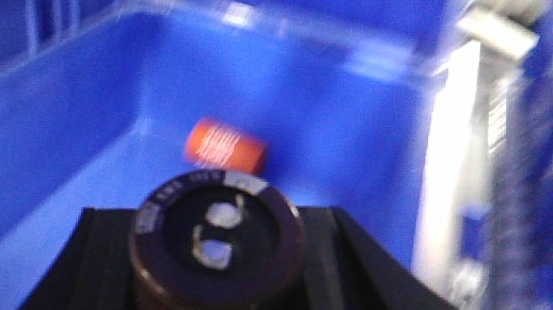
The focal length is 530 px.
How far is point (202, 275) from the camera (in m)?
0.083
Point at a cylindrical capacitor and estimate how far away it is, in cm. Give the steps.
Pixel: (217, 242)
Opposite edges: (135, 272), (300, 272)
Apparent size = 300 - 135 = 165 px
Real size ≈ 2.6 cm
Distance from the camera = focal length × real size / apparent size = 530 × 2.6 / 165 = 8.4 cm
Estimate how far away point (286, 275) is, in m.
0.083
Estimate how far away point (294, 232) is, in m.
0.090
